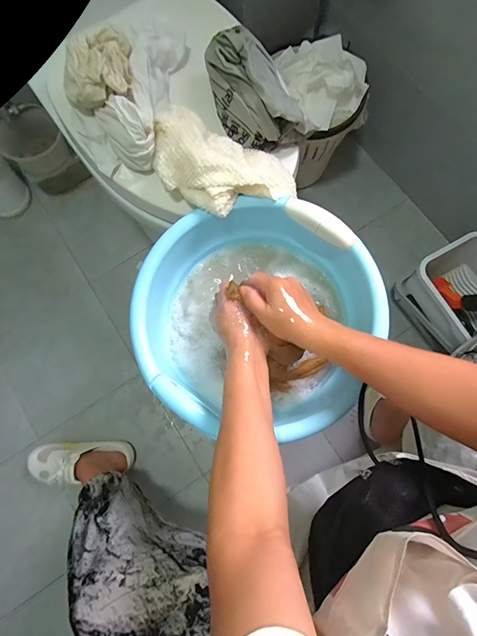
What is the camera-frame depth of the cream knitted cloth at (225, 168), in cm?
49.0
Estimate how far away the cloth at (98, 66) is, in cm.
49.1
